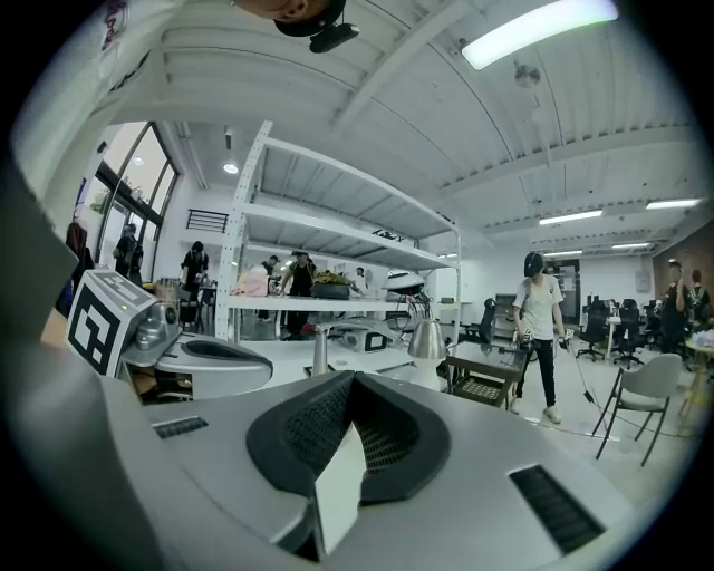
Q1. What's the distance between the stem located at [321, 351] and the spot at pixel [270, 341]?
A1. 3.6 feet

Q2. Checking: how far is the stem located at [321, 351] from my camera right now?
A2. 1.0 feet

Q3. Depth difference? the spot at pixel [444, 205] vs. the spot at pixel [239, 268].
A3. 4.9 feet

